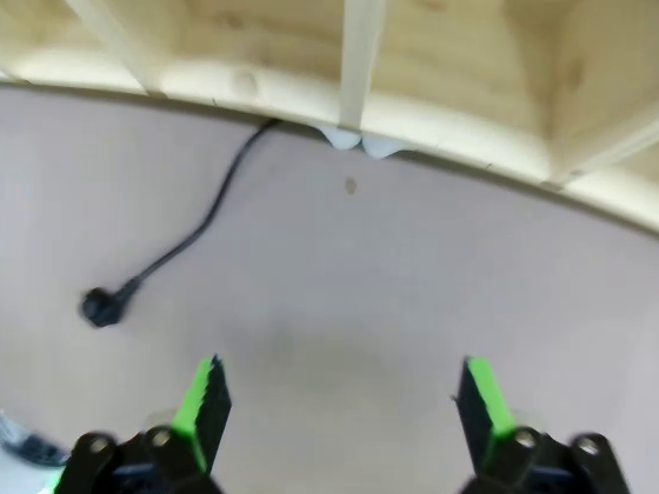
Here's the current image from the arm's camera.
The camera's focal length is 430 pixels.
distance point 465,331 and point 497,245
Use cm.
9.1 centimeters.
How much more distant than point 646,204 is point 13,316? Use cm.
6.0 centimeters.
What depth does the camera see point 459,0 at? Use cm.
35.3 centimeters.
